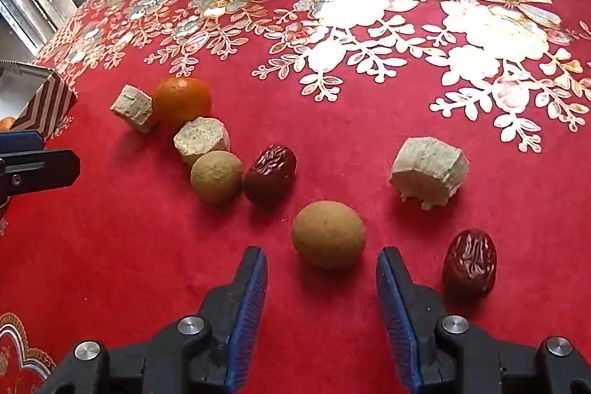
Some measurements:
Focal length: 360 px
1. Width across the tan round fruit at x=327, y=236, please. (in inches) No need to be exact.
1 inch.
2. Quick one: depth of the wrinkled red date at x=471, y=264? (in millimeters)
112 millimeters.
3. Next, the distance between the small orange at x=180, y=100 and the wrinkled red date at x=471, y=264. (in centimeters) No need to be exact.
16 centimeters.
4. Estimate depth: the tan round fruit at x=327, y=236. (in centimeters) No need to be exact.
13 centimeters.
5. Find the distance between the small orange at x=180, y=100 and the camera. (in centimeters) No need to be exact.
18 centimeters.
